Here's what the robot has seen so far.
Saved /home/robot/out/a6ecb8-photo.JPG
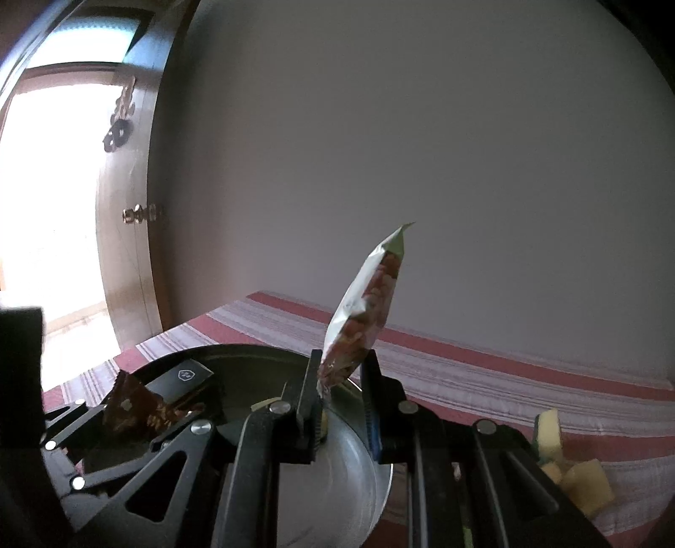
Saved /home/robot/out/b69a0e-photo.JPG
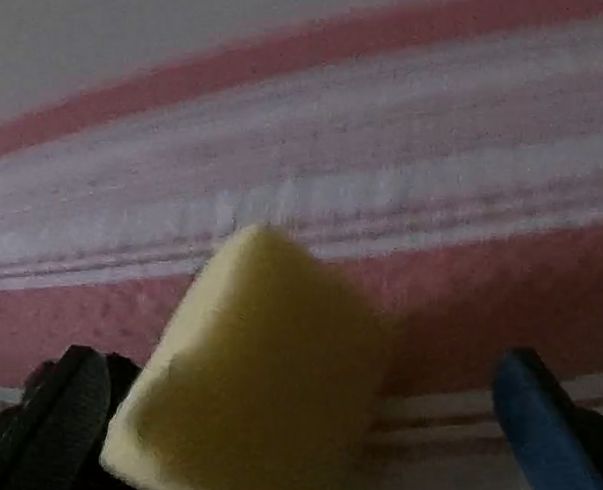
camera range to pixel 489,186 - 18.0 centimetres
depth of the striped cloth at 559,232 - 15.8 centimetres
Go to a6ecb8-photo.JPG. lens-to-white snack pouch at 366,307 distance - 8.3 centimetres
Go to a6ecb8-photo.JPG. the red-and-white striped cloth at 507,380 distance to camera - 32.1 centimetres
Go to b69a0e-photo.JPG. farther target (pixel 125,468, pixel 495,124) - Pixel 495,124
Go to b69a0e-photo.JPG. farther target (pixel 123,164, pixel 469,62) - Pixel 123,164
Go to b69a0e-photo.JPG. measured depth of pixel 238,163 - 23.9 centimetres
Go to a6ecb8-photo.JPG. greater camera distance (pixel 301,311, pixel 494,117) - Pixel 301,311
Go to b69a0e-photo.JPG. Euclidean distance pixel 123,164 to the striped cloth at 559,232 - 21.2 centimetres
